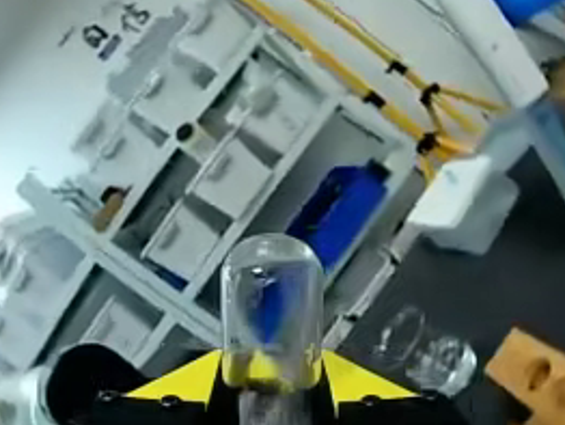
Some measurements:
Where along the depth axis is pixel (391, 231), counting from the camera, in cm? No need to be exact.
219 cm

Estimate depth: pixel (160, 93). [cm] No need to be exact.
181 cm

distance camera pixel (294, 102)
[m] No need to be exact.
1.82 m

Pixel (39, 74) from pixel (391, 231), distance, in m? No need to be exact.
2.08 m

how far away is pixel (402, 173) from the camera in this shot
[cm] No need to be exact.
187 cm

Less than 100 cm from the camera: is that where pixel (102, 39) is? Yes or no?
no

